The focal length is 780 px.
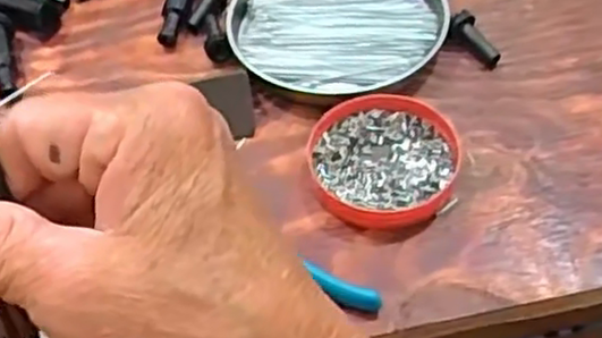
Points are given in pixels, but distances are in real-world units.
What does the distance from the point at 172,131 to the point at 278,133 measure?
0.923ft

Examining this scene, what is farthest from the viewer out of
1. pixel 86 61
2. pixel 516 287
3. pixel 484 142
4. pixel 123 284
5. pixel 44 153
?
pixel 86 61

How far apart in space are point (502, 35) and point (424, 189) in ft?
0.451

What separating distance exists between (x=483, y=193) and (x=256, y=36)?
176 millimetres

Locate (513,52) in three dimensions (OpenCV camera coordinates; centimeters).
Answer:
(12.9, -7.1, 50.1)

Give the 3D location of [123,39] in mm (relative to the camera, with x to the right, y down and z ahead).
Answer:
(-122, -89, 530)

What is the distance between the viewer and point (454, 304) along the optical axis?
0.393 meters

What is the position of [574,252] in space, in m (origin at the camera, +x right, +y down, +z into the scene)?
(0.138, 0.043, 0.413)

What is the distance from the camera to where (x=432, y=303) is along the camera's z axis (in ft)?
1.290

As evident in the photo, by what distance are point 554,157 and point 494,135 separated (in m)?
0.034

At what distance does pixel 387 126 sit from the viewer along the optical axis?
45.7 centimetres

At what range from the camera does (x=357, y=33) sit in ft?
1.673

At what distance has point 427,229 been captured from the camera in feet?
1.378

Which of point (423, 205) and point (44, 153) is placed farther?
point (423, 205)

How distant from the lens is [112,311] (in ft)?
0.573

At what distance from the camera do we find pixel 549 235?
42.0cm

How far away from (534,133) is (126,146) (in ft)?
1.059

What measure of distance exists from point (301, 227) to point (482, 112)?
132 mm

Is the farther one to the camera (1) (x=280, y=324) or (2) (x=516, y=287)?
(2) (x=516, y=287)

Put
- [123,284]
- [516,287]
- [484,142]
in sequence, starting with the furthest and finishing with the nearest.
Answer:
[484,142]
[516,287]
[123,284]

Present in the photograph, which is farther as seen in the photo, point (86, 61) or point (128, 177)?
point (86, 61)

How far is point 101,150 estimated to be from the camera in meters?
0.192

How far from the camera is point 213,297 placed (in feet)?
0.587
